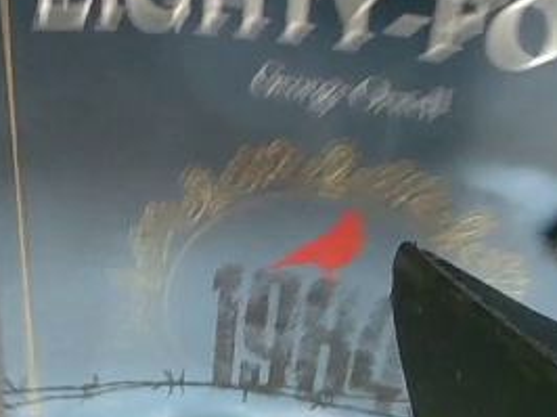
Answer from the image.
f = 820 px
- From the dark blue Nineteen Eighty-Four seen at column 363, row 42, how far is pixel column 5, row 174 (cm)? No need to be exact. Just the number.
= 8
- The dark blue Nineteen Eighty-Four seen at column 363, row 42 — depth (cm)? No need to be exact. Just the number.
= 15
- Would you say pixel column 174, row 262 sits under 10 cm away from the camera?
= no
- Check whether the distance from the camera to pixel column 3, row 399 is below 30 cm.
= yes
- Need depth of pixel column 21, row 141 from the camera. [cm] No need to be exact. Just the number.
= 16
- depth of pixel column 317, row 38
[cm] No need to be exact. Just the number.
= 15
